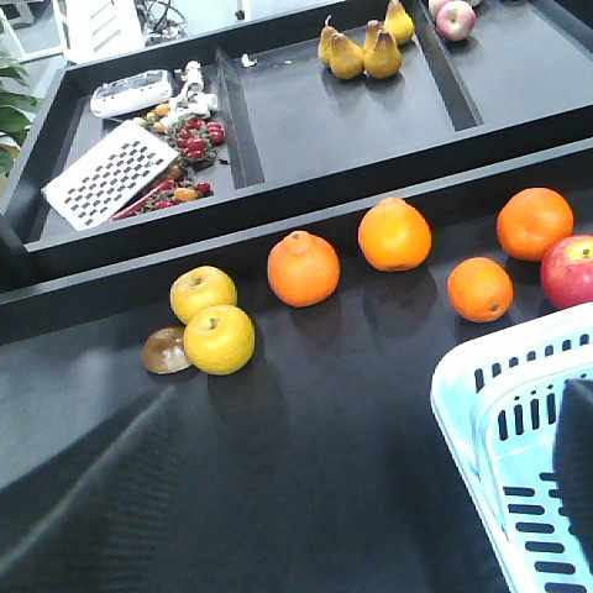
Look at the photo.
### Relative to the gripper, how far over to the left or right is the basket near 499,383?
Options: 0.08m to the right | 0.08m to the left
0.08m to the right

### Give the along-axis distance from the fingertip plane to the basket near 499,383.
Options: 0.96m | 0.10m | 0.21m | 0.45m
0.21m

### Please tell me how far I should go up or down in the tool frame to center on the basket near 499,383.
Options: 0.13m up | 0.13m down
0.13m down

